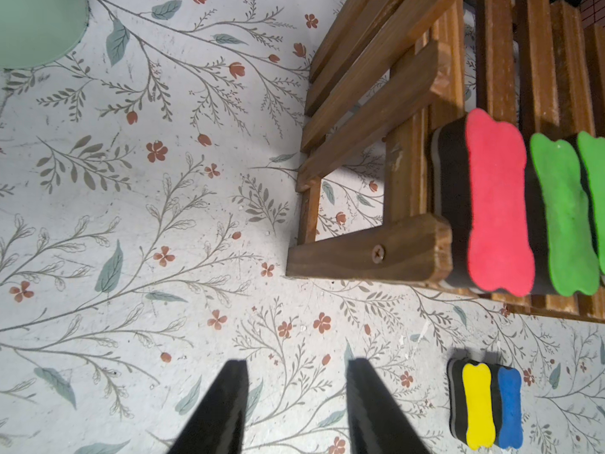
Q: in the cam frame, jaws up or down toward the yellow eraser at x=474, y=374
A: down
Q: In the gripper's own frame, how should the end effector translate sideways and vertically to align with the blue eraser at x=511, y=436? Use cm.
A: 21.9 to the right; 23.1 down
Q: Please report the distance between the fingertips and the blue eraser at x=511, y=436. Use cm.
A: 33.3
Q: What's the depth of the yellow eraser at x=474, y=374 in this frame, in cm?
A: 28.5
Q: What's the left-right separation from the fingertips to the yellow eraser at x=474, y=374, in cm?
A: 18.0 to the right
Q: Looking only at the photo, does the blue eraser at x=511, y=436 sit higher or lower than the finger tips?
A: lower
